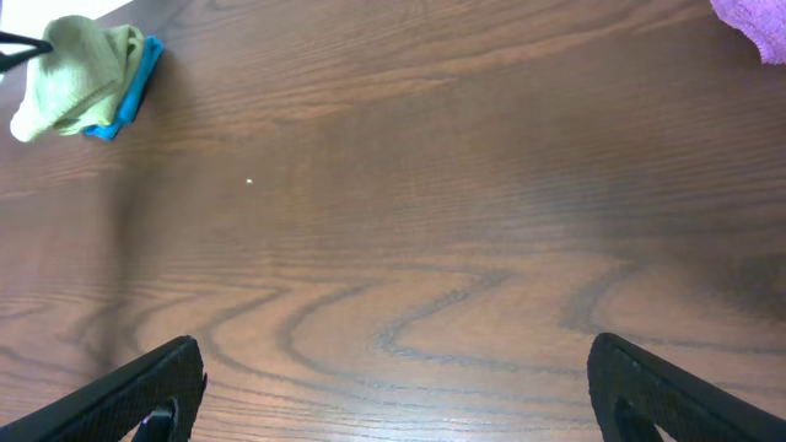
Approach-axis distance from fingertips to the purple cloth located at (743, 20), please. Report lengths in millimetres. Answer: 225 mm
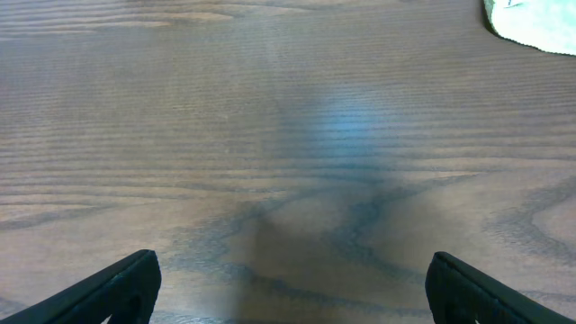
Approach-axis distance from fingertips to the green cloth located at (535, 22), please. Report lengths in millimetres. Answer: 210 mm
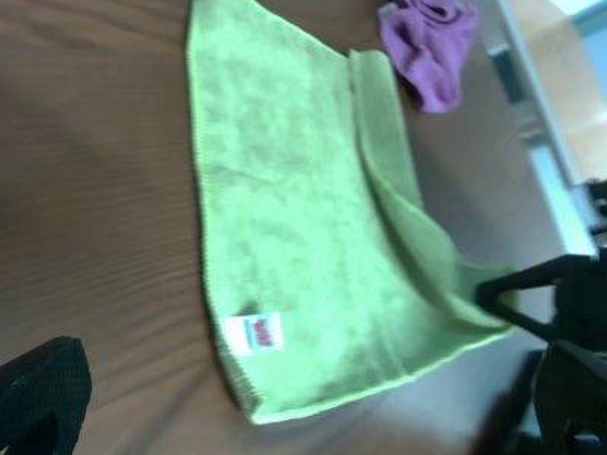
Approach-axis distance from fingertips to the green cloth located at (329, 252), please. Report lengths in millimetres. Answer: 239 mm
